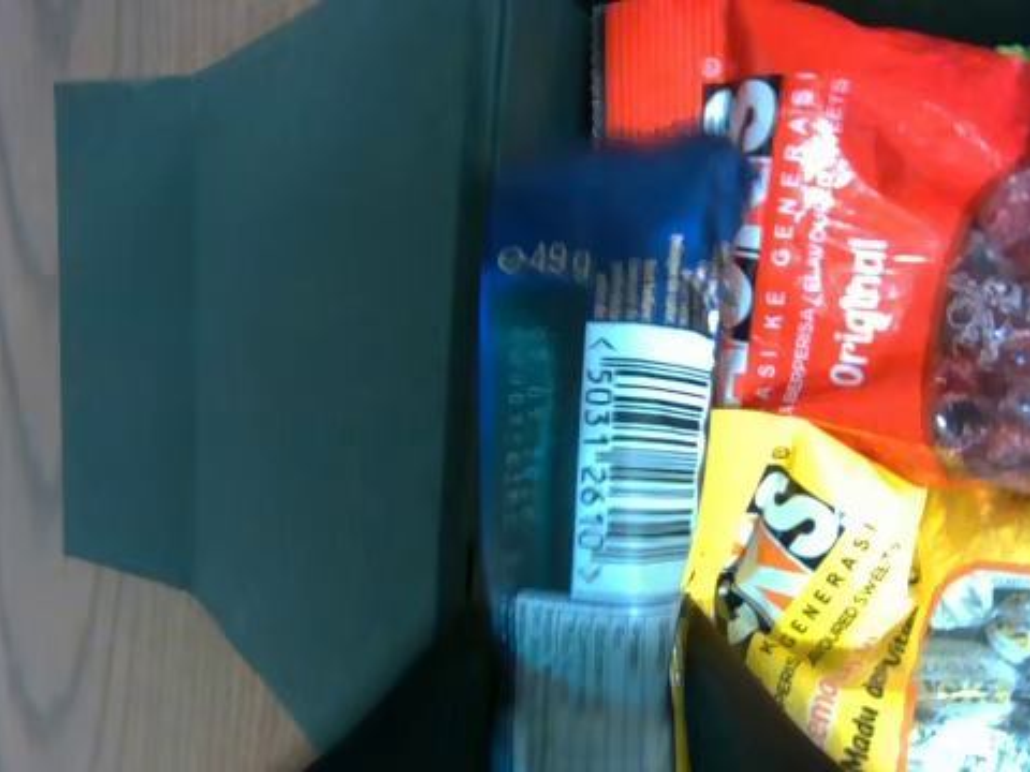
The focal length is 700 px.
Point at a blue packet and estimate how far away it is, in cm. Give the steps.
Position in the image: (614, 217)
Edges: (482, 435), (701, 464)
Apparent span = sqrt((701 - 482)^2 + (464 - 435)^2) = 221 px
True span ≈ 2.6 cm
Depth = focal length * true span / apparent span = 700 * 2.6 / 221 = 8.2 cm
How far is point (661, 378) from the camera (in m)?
0.078
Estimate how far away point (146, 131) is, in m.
0.265
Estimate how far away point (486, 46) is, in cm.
12.7
